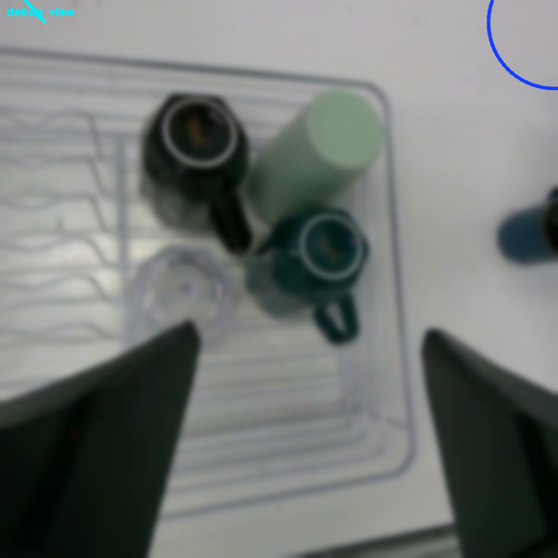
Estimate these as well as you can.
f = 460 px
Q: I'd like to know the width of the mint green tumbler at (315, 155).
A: 6.8 cm
